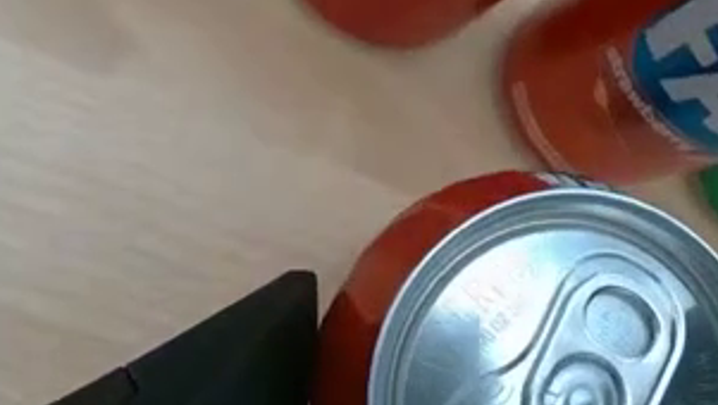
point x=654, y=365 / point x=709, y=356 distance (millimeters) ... 8
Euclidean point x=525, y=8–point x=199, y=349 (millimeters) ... 196
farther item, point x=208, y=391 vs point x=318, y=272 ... point x=318, y=272
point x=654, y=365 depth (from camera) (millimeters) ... 92
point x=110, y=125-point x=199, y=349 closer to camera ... point x=199, y=349
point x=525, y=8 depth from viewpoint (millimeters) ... 248
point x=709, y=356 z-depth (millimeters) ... 93
